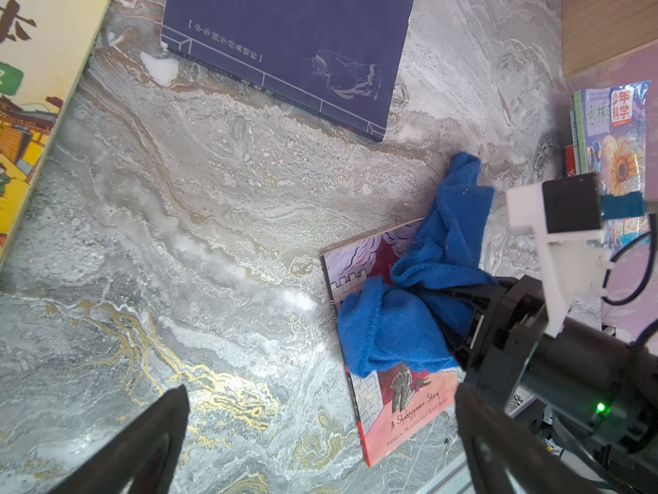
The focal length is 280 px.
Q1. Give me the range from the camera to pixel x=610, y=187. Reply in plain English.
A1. In this image, the depth of pixel x=610, y=187 is roughly 46.9 centimetres.

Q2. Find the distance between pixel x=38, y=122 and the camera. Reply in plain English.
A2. The scene depth at pixel x=38, y=122 is 14.1 centimetres.

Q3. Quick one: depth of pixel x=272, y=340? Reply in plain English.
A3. Along the camera's viewing axis, pixel x=272, y=340 is 21.8 centimetres out.

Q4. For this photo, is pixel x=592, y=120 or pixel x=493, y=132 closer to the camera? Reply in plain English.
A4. Comparing pixel x=592, y=120 and pixel x=493, y=132, the smaller distance from the camera belongs to pixel x=493, y=132.

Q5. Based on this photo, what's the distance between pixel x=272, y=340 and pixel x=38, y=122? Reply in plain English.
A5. As the crow flies, pixel x=272, y=340 to pixel x=38, y=122 is 18.6 centimetres.

